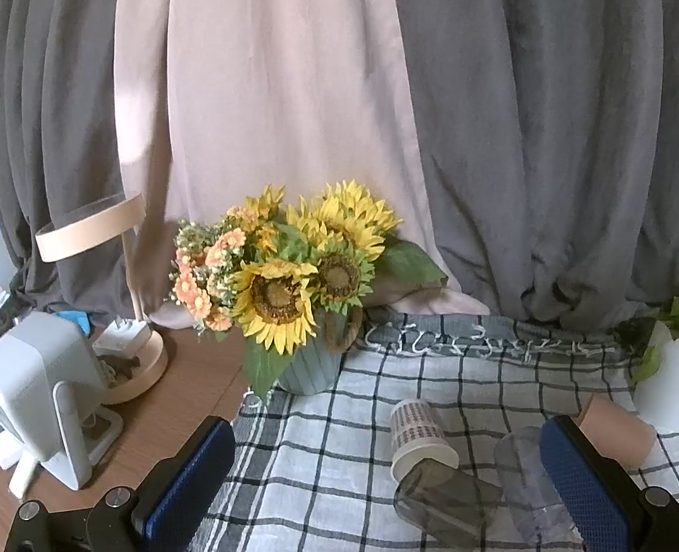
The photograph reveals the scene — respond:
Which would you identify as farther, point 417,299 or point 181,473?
point 417,299

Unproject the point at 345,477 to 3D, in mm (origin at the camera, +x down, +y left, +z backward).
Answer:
(225, -2, -374)

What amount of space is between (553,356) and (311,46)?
59.3 cm

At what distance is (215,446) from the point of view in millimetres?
90

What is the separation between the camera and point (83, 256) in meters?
0.677

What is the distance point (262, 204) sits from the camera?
16.24 inches

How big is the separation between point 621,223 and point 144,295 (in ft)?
2.683

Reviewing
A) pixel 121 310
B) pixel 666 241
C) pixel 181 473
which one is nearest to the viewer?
pixel 181 473

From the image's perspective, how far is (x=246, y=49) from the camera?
0.437 metres

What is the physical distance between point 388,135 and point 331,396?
0.367 meters

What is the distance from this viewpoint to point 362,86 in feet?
1.423

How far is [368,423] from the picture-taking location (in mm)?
447

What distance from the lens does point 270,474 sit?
37.9 centimetres

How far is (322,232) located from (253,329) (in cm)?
12.1

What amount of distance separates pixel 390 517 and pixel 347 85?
509 millimetres

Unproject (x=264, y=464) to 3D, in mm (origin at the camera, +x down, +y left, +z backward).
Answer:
(220, 95, -396)

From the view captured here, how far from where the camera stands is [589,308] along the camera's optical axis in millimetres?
475

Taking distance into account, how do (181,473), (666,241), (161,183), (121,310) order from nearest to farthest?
(181,473) → (666,241) → (161,183) → (121,310)

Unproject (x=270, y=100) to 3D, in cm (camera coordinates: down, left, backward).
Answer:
(-24.7, 10.2, -47.7)

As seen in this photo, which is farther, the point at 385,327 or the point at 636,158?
the point at 385,327

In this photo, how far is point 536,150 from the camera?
0.417m

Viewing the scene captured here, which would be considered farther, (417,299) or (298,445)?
(417,299)

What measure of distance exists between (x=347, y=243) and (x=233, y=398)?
29.5 centimetres
